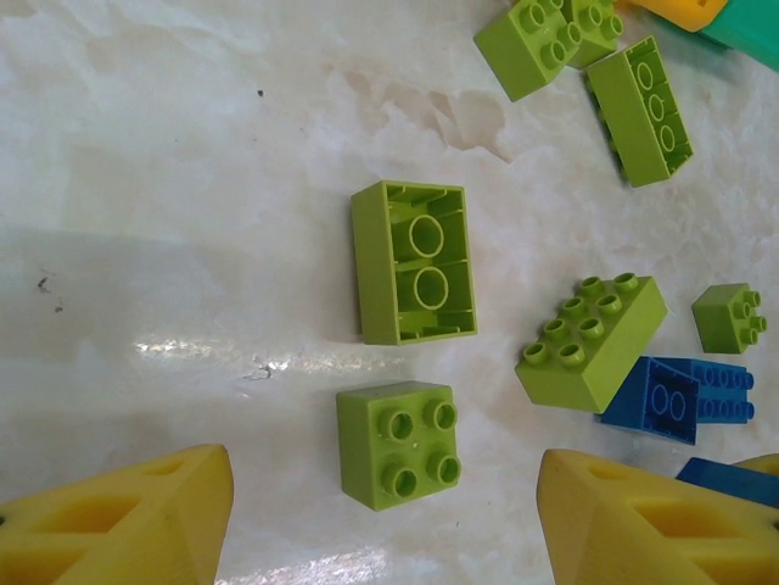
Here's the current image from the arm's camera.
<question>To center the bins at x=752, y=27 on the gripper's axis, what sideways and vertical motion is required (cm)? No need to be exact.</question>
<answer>20 right / 9 up</answer>
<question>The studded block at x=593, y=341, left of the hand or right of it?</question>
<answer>right</answer>
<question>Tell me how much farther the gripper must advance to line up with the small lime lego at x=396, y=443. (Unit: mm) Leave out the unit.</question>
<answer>33</answer>
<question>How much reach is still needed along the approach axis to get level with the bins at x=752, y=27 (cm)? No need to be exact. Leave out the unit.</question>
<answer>23</answer>
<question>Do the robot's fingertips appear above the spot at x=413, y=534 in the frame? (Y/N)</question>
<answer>Y</answer>
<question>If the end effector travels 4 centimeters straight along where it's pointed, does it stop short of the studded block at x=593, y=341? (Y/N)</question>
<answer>Y</answer>
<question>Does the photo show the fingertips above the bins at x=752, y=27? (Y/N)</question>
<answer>N</answer>
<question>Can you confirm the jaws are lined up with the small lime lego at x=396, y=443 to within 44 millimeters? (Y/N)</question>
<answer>Y</answer>
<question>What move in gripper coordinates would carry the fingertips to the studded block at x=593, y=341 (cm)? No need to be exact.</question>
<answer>8 right / 2 down / 9 forward</answer>
